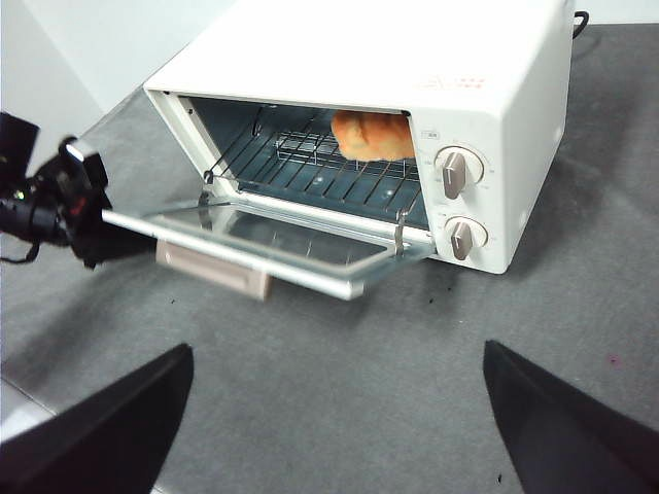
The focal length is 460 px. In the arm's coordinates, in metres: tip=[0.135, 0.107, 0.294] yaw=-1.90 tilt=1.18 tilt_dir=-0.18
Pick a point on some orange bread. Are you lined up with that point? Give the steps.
Orange bread: at (373, 137)
Going straight down, the gripper lands: below the image
Error right in the image ≈ -0.008 m
Error up in the image ≈ 0.286 m
Image right, in the arm's axes = (cos(yaw), sin(yaw)) = (cos(-1.90), sin(-1.90)) = (-0.323, -0.946)
Image up, in the arm's axes = (-sin(yaw), cos(yaw)) = (0.946, -0.323)
Move = error right · image right + error up · image up = -0.008 · (-0.323, -0.946) + 0.286 · (0.946, -0.323) = (0.273, -0.085) m
New position = tip + move = (0.135, 0.107) + (0.273, -0.085) = (0.408, 0.022) m
Distance to move = √(0.273² + (-0.085)²) = 0.286 m
Lined up (within 0.02 m)? 0.286 ≥ 0.02, so no
